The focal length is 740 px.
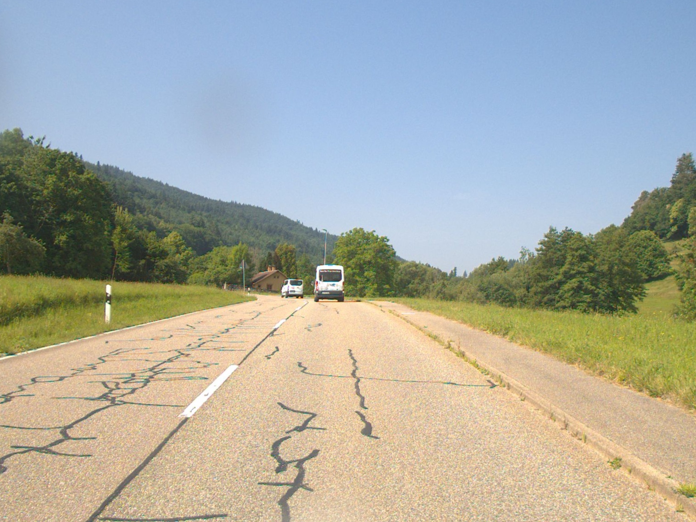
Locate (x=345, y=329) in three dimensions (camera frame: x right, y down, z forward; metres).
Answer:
(-0.08, 1.67, 19.14)

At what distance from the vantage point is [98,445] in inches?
247

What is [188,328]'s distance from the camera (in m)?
19.3

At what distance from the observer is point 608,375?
10.1 m

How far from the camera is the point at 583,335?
1397 cm

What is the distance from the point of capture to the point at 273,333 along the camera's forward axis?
17.7 metres

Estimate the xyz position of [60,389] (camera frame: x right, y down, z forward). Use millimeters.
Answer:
(-3532, 1501, 9165)

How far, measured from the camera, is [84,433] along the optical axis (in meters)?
6.68

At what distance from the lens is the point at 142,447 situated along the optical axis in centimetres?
626

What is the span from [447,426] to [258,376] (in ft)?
12.4

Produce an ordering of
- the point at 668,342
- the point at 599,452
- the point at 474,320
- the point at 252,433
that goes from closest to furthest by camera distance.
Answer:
the point at 599,452, the point at 252,433, the point at 668,342, the point at 474,320

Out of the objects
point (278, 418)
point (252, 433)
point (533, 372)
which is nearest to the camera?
point (252, 433)

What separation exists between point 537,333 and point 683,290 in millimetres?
27727

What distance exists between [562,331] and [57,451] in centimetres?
1108

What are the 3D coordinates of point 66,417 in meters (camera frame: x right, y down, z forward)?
(-2.82, 1.49, 7.47)

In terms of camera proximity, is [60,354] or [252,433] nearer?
[252,433]

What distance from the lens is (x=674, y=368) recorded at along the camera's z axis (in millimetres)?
9131

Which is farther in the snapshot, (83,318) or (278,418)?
(83,318)

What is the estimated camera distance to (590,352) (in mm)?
11220

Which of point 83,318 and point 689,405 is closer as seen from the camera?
point 689,405

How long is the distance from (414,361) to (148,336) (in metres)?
7.20

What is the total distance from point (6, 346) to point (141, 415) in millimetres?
6420

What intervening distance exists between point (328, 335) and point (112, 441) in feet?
35.4
